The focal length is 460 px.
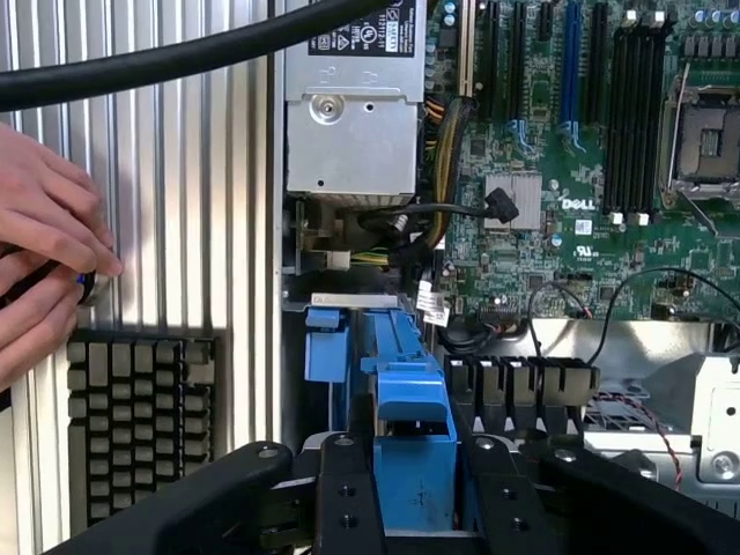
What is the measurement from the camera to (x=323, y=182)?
0.222 metres

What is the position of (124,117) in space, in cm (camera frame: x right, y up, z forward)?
(-21.1, 14.2, 38.7)

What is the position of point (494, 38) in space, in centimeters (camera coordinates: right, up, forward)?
(9.6, 18.7, 34.7)

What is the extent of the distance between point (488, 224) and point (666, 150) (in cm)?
15.4

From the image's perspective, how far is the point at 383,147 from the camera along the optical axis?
0.219m

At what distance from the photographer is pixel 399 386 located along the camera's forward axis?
12.0 centimetres

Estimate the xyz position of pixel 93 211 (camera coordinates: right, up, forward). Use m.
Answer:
(-0.217, 0.056, 0.353)

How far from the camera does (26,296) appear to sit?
32.1 centimetres

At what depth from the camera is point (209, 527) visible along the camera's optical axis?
0.086 metres

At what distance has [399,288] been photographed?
0.330 metres

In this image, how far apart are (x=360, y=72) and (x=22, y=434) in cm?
44.3

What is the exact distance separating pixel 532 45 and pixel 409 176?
21.9 cm

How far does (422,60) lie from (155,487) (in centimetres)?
38.6

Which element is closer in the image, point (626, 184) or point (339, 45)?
point (339, 45)

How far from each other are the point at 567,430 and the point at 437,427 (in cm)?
22.1

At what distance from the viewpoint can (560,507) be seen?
0.330 feet

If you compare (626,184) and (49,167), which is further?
(626,184)

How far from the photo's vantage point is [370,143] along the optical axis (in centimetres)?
21.9

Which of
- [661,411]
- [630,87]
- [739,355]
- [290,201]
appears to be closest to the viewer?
[290,201]

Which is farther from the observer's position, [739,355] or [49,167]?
[49,167]

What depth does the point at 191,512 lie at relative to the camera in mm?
82

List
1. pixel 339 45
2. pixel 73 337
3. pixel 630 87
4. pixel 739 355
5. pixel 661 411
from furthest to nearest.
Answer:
pixel 73 337 → pixel 630 87 → pixel 661 411 → pixel 739 355 → pixel 339 45

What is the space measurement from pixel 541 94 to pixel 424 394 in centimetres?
32.4
